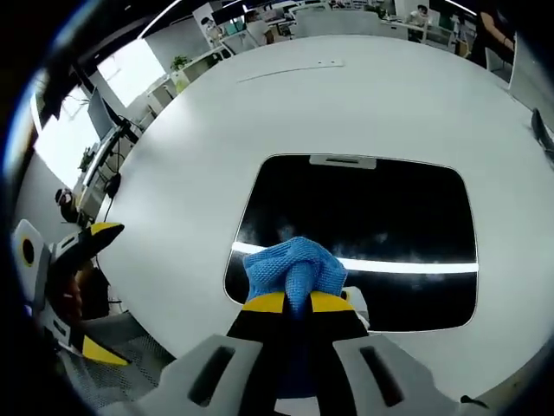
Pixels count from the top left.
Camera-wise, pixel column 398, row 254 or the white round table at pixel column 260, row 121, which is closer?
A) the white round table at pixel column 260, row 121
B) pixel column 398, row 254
B
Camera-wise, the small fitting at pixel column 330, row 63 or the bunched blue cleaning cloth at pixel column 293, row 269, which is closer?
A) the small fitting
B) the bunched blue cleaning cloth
B
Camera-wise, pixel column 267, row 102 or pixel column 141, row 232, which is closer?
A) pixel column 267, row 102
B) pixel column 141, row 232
B
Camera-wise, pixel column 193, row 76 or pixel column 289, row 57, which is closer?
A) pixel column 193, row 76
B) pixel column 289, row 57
B
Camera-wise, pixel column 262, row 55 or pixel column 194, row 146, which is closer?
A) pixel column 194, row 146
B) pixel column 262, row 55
A
